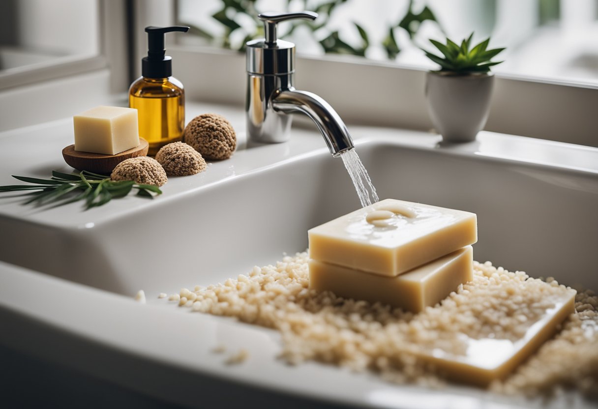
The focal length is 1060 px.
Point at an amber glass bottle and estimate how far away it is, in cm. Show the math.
Pixel: (158, 94)
Endpoints: (157, 27), (157, 151)
Size in the image = 151 - 27 = 124 px
Real size ≈ 13.7 cm
Distance from the camera = focal length × real size / size in the image = 1060 × 13.7 / 124 = 117.1 cm
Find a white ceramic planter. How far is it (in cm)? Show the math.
Pixel: (459, 103)
Endpoints: (457, 74), (460, 141)
Size in the image = √((460 - 457)² + (141 - 74)²) = 67 px
Real size ≈ 7.8 cm
Distance from the camera = focal length × real size / size in the image = 1060 × 7.8 / 67 = 123.4 cm
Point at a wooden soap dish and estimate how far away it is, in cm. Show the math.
Pixel: (102, 158)
Endpoints: (65, 161), (147, 153)
Size in the image = √((147 - 65)² + (161 - 153)²) = 82 px
Real size ≈ 8.5 cm
Distance from the camera = focal length × real size / size in the image = 1060 × 8.5 / 82 = 109.9 cm
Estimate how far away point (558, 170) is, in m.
1.122
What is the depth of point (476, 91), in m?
1.200
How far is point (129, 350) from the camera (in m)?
0.764
